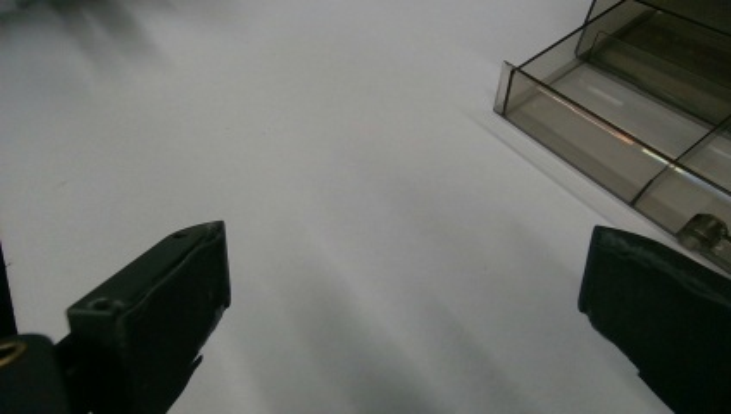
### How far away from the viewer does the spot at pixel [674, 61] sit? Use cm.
Approximately 19.8cm

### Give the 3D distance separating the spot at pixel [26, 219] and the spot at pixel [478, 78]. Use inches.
Approximately 9.8in

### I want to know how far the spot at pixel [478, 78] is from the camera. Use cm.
Approximately 21.1cm

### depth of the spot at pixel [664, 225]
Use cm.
Approximately 14.8cm

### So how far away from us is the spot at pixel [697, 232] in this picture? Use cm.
Approximately 12.8cm

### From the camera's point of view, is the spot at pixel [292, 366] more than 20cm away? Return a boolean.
False

